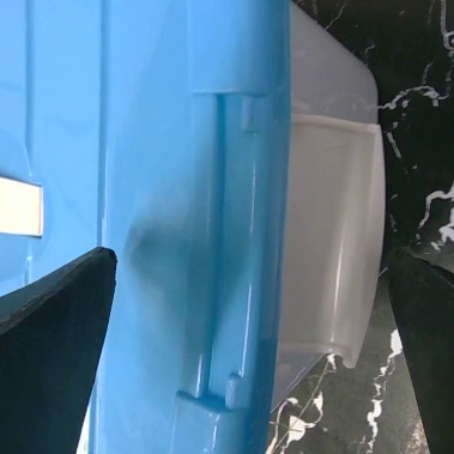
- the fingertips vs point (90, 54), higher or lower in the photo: lower
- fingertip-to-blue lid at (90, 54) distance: 89 mm
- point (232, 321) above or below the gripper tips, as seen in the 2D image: below
